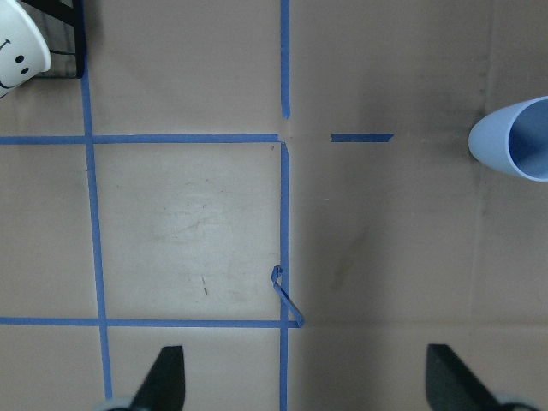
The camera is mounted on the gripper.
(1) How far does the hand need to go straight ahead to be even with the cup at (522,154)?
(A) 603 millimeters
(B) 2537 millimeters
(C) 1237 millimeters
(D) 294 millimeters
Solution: (D) 294 millimeters
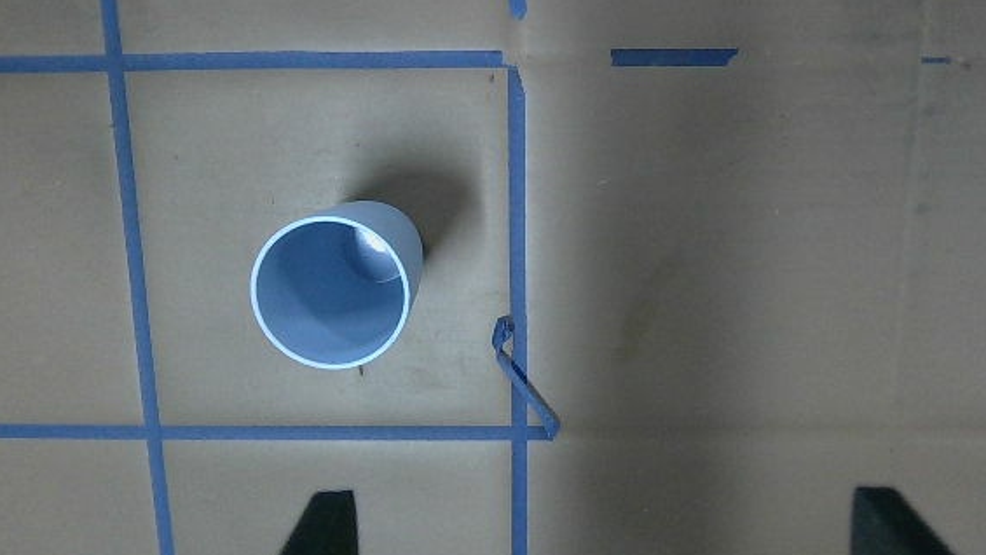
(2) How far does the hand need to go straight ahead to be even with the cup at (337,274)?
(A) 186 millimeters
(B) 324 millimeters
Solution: (B) 324 millimeters
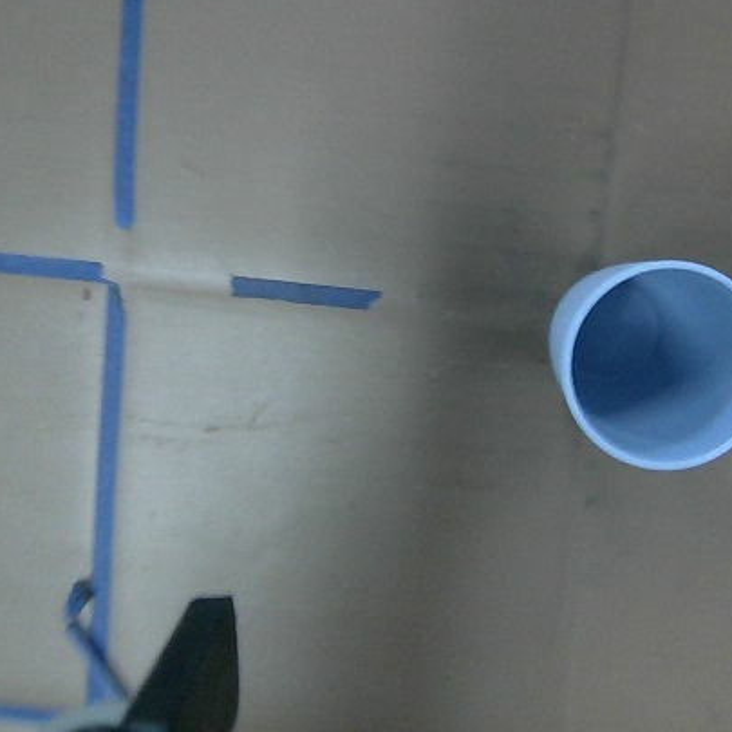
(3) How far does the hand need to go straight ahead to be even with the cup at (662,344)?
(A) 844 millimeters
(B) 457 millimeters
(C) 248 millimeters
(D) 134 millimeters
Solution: (C) 248 millimeters
